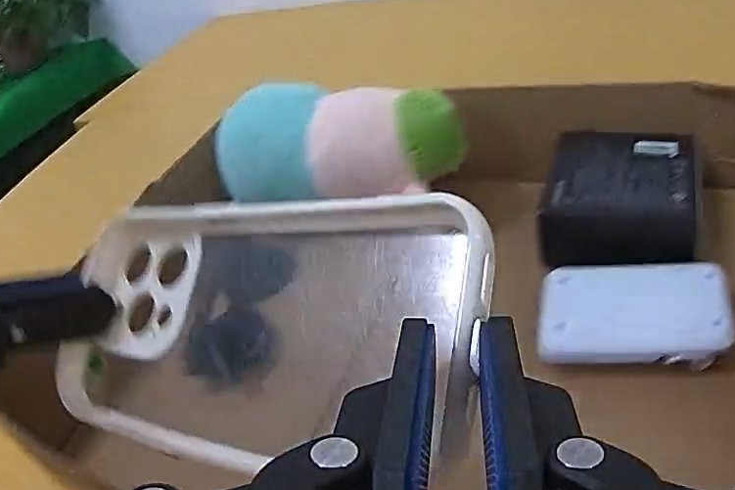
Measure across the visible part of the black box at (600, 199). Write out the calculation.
Actual size ≈ 9.7 cm
Opposite edges: (541, 199), (700, 199)
Size in the image = 700 - 541 = 159 px
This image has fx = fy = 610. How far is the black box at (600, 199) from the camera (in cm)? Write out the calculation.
Distance from the camera = focal length · actual size / size in the image = 610 · 9.7 / 159 = 37.2 cm
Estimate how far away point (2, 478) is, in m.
0.283
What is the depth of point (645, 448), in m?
0.265
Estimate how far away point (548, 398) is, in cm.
9.7
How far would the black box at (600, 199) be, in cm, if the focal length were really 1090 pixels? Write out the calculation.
Distance from the camera = focal length · actual size / size in the image = 1090 · 9.7 / 159 = 66.5 cm
